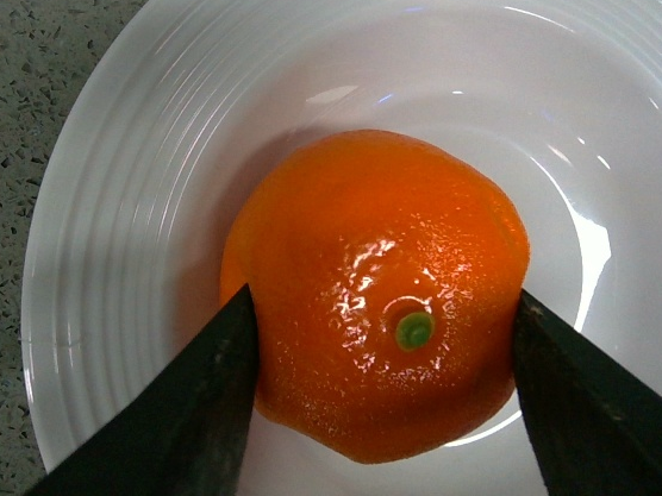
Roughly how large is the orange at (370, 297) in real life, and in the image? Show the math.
True span ≈ 6.7 cm
Edges: (352, 458), (390, 132)
Apparent span = √((390 − 352)² + (458 − 132)²) = 328 px
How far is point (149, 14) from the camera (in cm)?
10.6
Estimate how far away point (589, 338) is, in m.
0.154
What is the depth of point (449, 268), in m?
0.087
